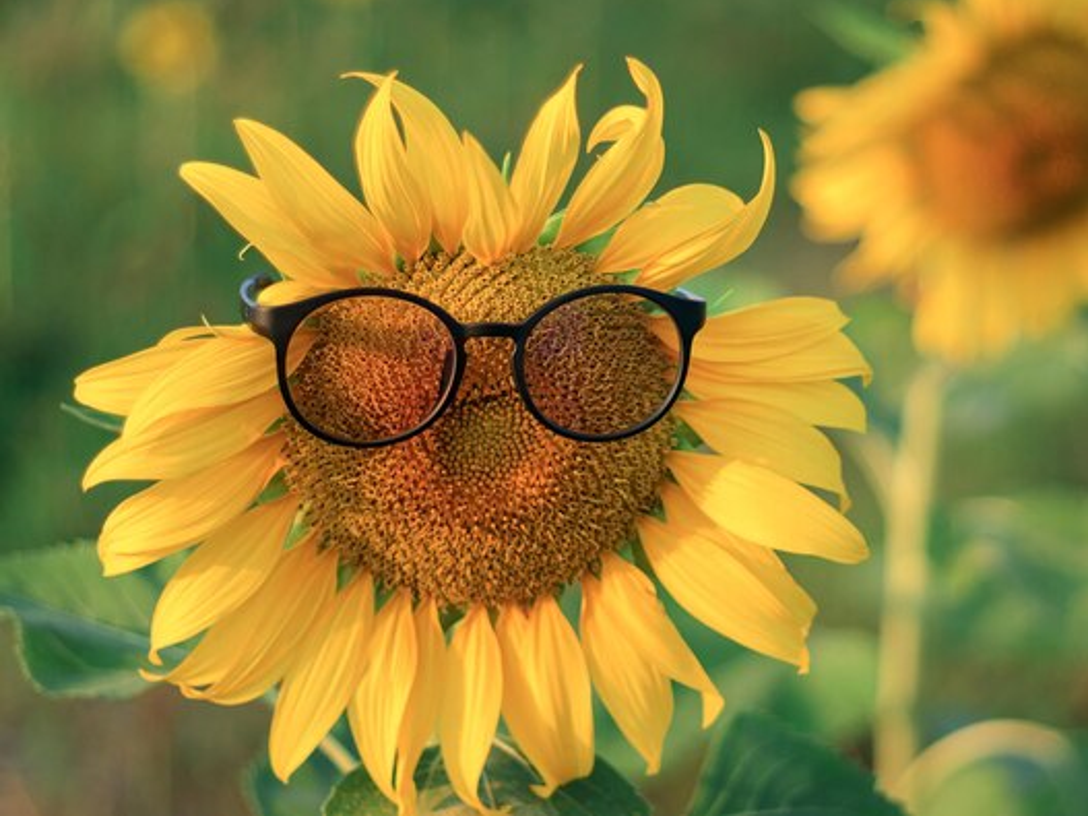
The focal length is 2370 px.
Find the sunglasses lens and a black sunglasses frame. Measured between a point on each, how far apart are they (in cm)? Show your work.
Sunglasses lens: pixel (370, 368), depth ≈ 69.0 cm
Black sunglasses frame: pixel (459, 333), depth ≈ 67.6 cm
Gap across the image ≈ 2.9 cm
Depth gap = 69.0 - 67.6 = 1.4 cm
Straight-line distance = √(gap across the image² + depth gap²) = √(2.9² + 1.4²) = 3.2 cm
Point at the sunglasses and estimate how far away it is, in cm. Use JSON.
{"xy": [434, 358], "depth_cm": 69.1}
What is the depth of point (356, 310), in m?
0.69
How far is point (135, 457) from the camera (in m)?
0.67
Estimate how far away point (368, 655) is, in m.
0.70
